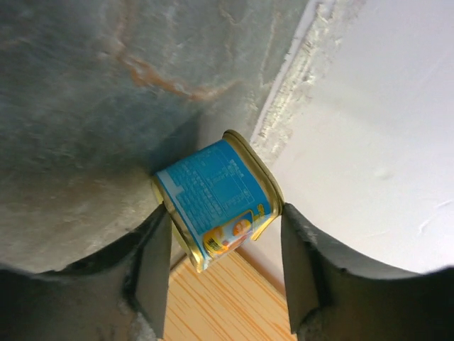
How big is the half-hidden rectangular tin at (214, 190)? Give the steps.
Real span ~ 4.9 cm
Opposite edges: (193, 154), (244, 240)
Span in pixels = sqrt((244 - 193)**2 + (240 - 154)**2) = 100 px
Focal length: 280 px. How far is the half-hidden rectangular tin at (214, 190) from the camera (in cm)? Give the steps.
Depth = focal length * real span / span in pixels = 280 * 4.9 / 100 = 13.7 cm
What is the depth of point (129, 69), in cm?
8.1
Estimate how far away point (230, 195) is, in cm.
12.9
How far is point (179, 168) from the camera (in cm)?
13.6
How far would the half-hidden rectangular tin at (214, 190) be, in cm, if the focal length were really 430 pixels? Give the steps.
Depth = focal length * real span / span in pixels = 430 * 4.9 / 100 = 21.1 cm
